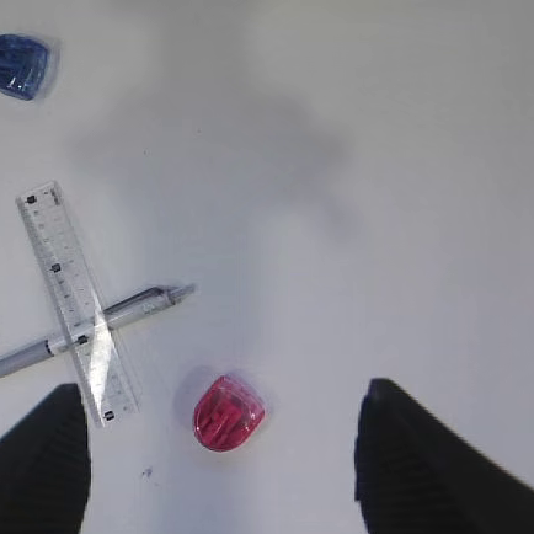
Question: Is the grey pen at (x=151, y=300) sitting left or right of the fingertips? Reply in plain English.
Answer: Pretty sure it's left.

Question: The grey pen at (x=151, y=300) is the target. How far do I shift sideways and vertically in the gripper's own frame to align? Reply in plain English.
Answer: Shift 37 millimeters left and 100 millimeters down.

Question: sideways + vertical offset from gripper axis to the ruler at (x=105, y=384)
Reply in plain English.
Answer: Move the gripper 68 millimeters left and 151 millimeters down.

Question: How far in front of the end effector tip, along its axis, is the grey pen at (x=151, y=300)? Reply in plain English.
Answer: Around 239 millimeters to go.

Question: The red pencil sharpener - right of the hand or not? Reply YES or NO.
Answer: YES

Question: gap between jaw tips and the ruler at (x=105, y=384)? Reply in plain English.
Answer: It measures 278 millimeters.

